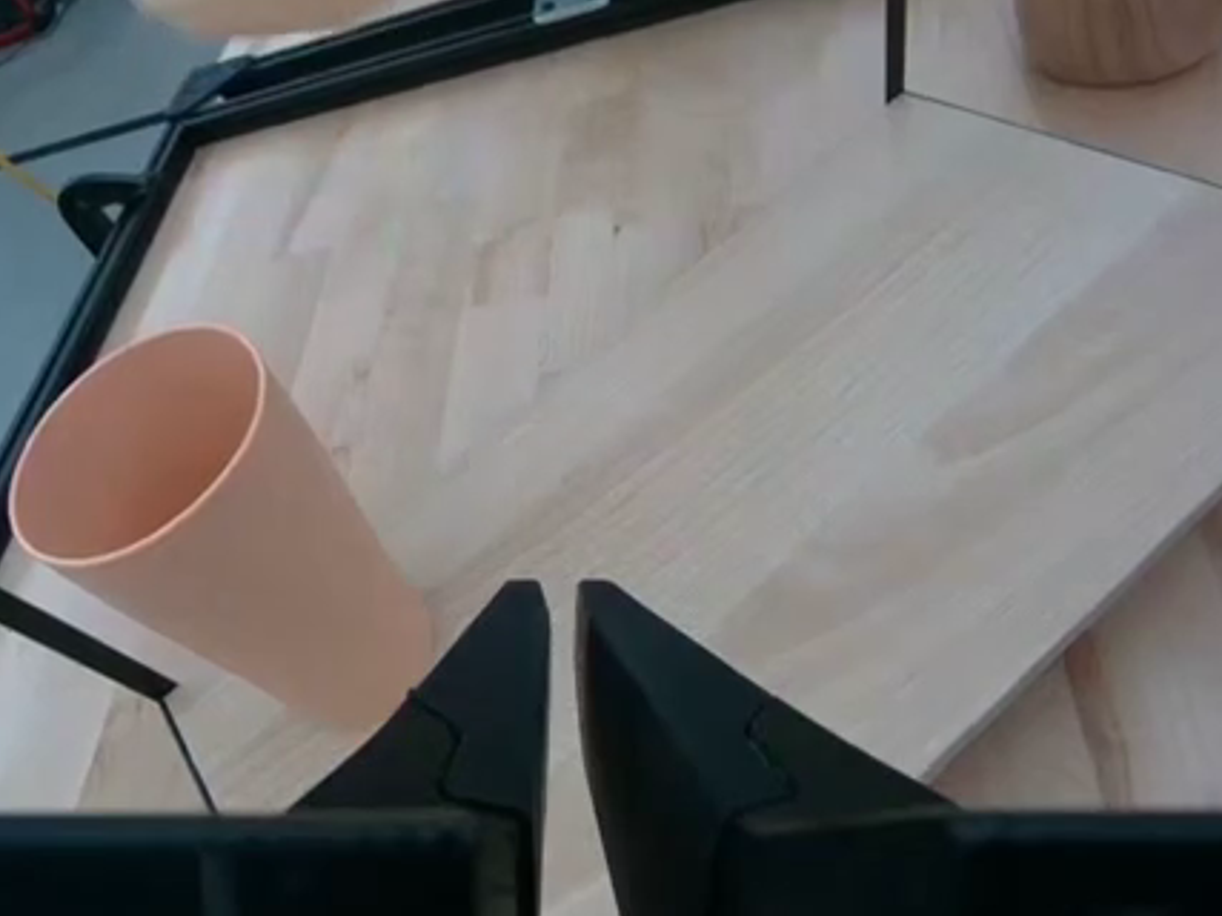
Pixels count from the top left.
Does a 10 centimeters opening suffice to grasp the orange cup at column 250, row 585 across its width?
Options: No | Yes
Yes
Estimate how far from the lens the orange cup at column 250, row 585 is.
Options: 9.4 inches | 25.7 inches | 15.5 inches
9.4 inches
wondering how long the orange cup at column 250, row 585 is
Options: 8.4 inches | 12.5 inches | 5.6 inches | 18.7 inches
5.6 inches
